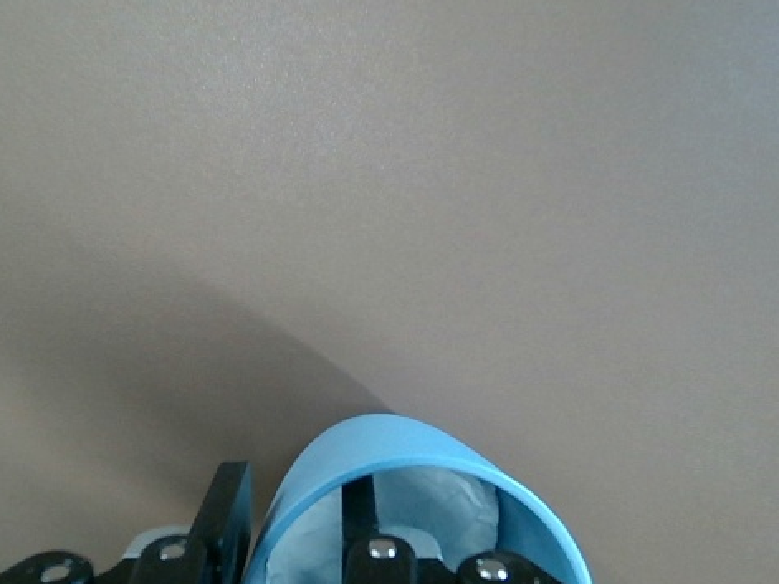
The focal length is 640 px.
The z-distance from the camera to the blue cup is 6 in.
To line up on the blue cup, the camera view shows the gripper should go up.
